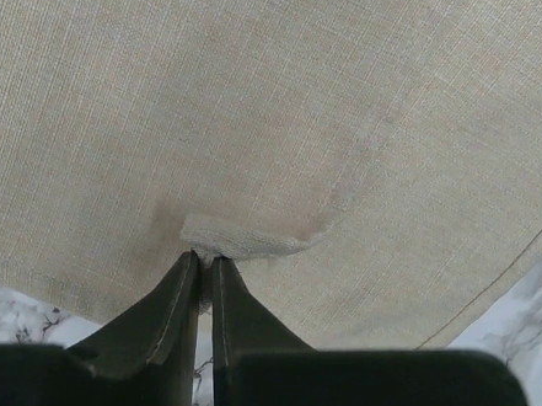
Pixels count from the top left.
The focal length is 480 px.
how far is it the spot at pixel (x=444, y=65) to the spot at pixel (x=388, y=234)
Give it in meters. Approximately 0.063m.
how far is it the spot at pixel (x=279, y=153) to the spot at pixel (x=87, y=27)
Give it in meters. Approximately 0.074m.
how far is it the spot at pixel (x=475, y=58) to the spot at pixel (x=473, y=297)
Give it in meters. Approximately 0.097m.
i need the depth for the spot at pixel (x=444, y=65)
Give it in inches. Approximately 6.3in.
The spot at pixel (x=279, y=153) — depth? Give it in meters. Approximately 0.168m.
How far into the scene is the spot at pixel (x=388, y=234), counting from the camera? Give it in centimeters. Approximately 18.7cm.
